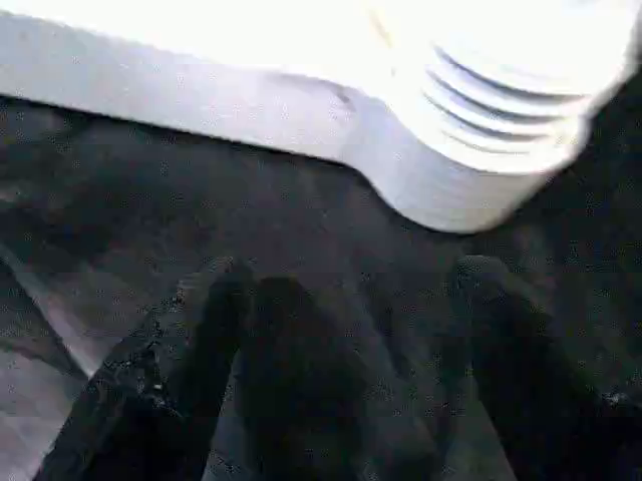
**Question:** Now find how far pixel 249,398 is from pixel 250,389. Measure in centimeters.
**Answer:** 0.2 cm.

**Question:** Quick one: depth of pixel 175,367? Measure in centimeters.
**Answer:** 6.7 cm.

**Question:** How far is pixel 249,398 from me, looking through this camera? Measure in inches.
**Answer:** 4.1 in.

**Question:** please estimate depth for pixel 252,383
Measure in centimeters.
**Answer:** 10.5 cm.

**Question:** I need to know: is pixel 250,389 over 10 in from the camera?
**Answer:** No.

